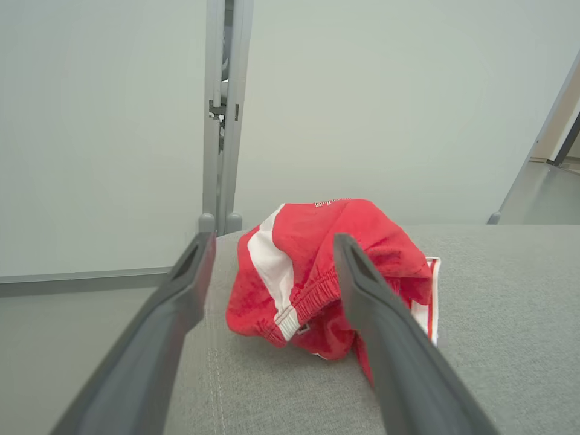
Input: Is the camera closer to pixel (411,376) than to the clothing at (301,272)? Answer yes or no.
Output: Yes.
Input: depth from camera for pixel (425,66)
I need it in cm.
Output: 69.2 cm.
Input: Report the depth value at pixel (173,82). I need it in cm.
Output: 54.1 cm.
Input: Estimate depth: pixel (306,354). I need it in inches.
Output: 10.3 in.
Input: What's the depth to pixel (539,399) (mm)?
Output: 243 mm.
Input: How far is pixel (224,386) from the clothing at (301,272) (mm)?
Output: 121 mm.
